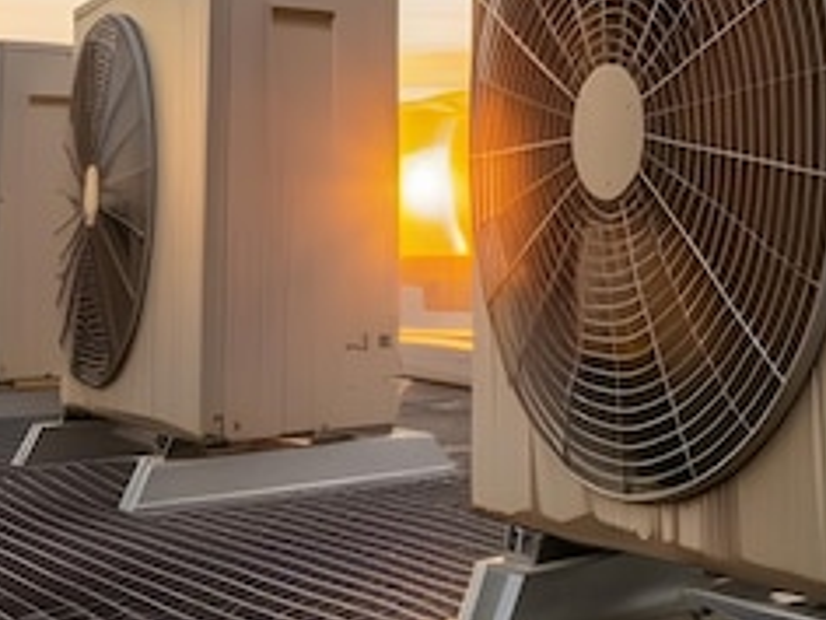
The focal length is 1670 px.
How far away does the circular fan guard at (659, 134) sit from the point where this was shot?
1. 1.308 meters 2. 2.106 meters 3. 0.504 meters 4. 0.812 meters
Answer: 1.
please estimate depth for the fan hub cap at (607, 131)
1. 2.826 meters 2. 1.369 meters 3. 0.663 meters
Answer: 2.
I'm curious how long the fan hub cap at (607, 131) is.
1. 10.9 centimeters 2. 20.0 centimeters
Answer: 1.
